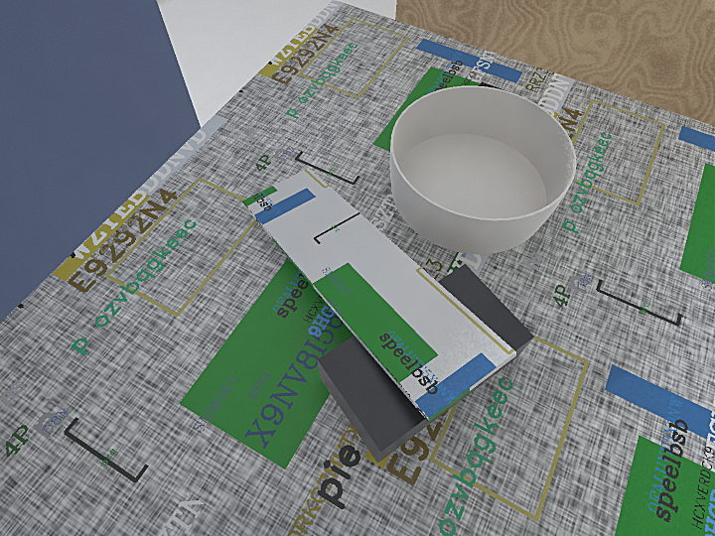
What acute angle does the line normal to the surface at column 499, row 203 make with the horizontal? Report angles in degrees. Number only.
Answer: 90
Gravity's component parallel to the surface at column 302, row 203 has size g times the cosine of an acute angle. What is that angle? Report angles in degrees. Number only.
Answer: 77
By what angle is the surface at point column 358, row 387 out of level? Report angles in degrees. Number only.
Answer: 0
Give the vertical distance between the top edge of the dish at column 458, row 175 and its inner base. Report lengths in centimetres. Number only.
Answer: 5
